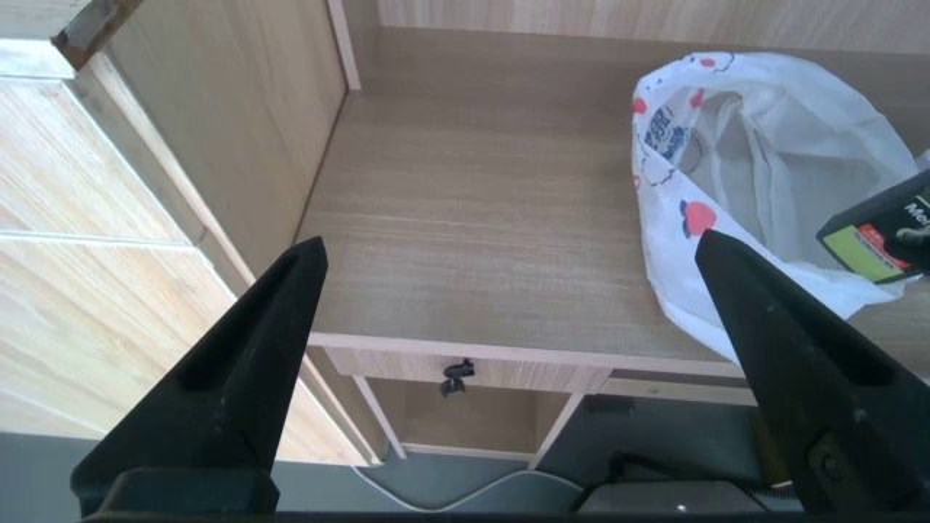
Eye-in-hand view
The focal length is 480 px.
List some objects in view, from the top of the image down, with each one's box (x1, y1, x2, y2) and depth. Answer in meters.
1. light wooden cabinet: [0, 0, 384, 465], 0.271 m
2. light wooden cabinet: [298, 0, 930, 466], 0.488 m
3. white plastic bag: [632, 52, 917, 362], 0.524 m
4. black drawer knob: [440, 359, 475, 397], 0.448 m

